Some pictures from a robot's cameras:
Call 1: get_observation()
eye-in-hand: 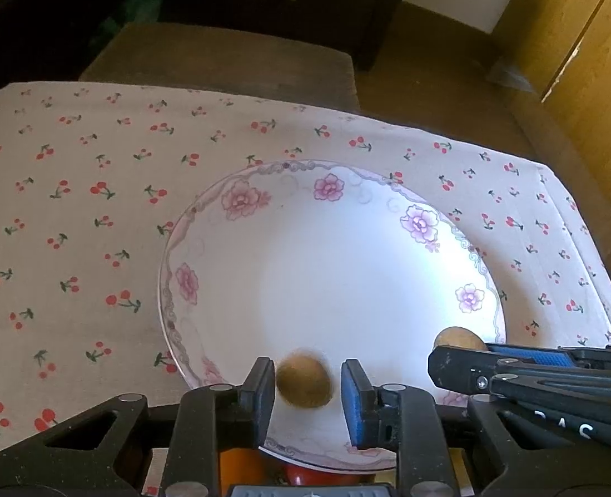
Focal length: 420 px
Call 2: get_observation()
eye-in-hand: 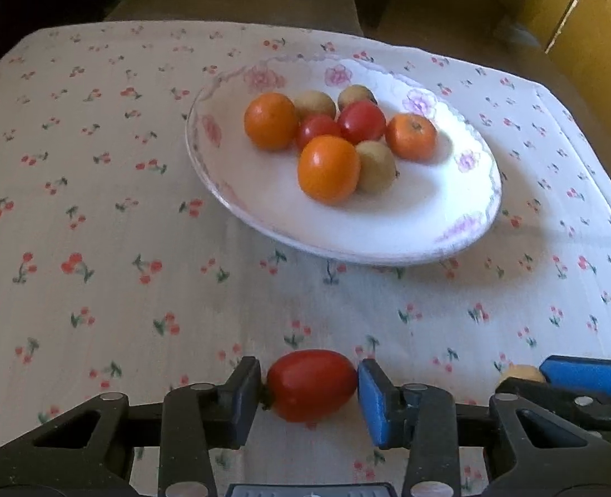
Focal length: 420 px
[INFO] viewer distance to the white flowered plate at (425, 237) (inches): 8.7
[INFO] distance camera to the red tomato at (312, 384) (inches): 5.5
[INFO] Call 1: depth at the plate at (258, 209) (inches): 9.6
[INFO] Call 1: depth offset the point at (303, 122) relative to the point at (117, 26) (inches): -12.3
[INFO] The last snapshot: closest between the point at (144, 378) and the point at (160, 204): point at (144, 378)
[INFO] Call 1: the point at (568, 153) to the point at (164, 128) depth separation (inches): 21.5
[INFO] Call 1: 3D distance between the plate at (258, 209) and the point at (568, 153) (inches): 36.2
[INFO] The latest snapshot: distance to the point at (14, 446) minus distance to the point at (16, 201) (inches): -5.4
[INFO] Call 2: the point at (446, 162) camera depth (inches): 10.3
